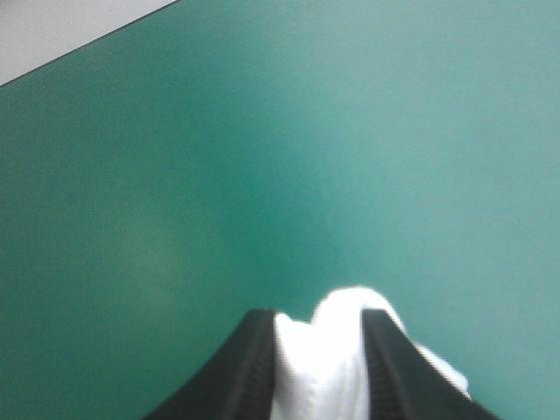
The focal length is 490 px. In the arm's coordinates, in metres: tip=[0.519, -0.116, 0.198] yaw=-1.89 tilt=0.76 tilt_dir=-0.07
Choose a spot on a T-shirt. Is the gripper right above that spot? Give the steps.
T-shirt: pixel (320, 399)
Going straight down, the gripper lands at: (321, 344)
Gap right in the picture ≈ -0.001 m
Gap up in the picture ≈ -0.012 m
Picture right, in the arm's axes = (cos(yaw), sin(yaw)) = (cos(-1.89), sin(-1.89)) = (-0.314, -0.949)
Picture up, in the arm's axes = (-sin(yaw), cos(yaw)) = (0.949, -0.314)
Move = gap right * picture right + gap up * picture up = -0.001 * (-0.314, -0.949) + (-0.012) * (0.949, -0.314) = (-0.011, 0.005) m
Goal = tip + move = (0.519, -0.116) + (-0.011, 0.005) = (0.508, -0.111) m
Distance to move = sqrt((-0.011)^2 + 0.005^2) = 0.012 m
Lined up (within 0.02 m)? 0.012 < 0.02, so yes
